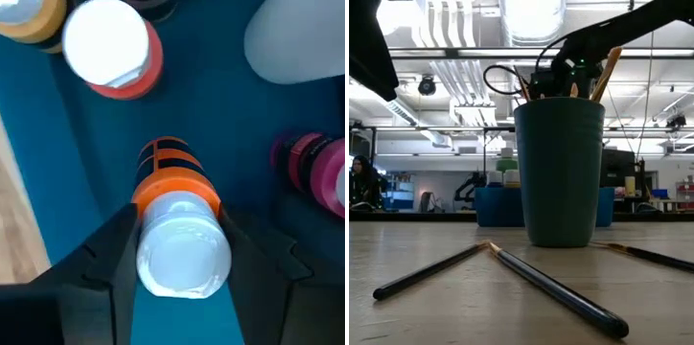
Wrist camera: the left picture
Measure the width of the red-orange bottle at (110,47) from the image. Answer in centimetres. 2.6 centimetres
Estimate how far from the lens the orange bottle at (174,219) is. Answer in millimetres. 87 millimetres
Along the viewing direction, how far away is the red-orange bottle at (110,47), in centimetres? 10.1 centimetres
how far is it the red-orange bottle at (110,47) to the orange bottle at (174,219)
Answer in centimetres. 5.7 centimetres
